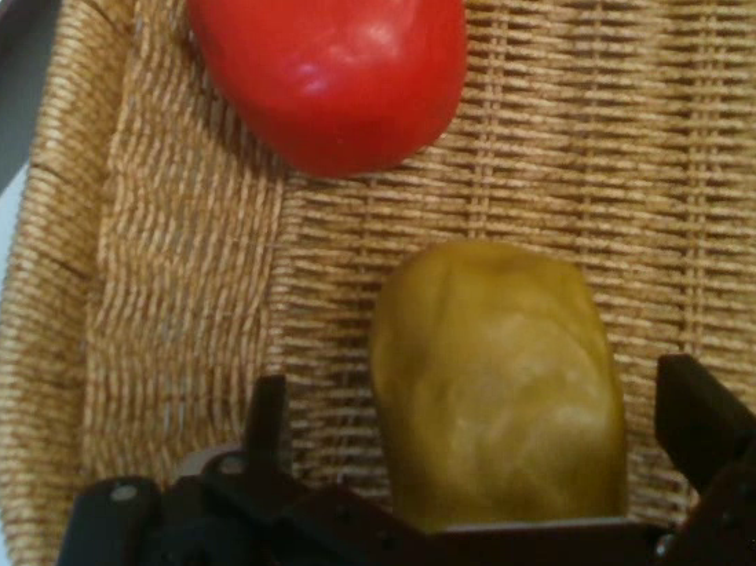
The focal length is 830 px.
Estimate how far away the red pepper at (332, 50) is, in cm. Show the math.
Actual size ≈ 6.7 cm
Endpoints: (200, 50), (464, 50)
Size in pixels = 464 - 200 = 264 px
Distance from the camera = focal length · actual size / size in pixels = 830 · 6.7 / 264 = 21.1 cm
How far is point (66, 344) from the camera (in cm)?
20.1
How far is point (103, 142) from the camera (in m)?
0.21
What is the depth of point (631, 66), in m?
0.24
